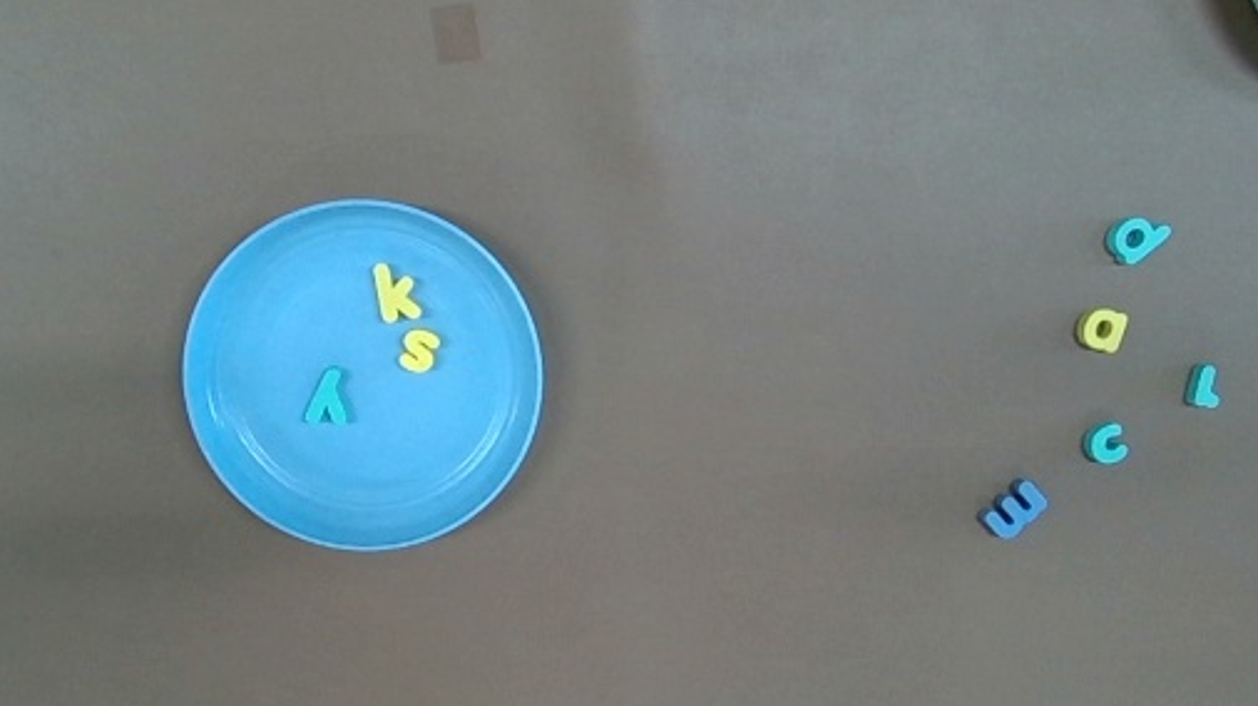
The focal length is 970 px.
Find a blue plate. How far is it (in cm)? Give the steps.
Position in the image: (249, 456)
Endpoints: (182, 375), (543, 375)
Span in pixels = 543 - 182 = 361 px
Physical span ≈ 19.9 cm
Distance from the camera = focal length × physical span / span in pixels = 970 × 19.9 / 361 = 53.5 cm
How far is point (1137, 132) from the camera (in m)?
0.558
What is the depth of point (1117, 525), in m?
0.606
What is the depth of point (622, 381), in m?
0.569
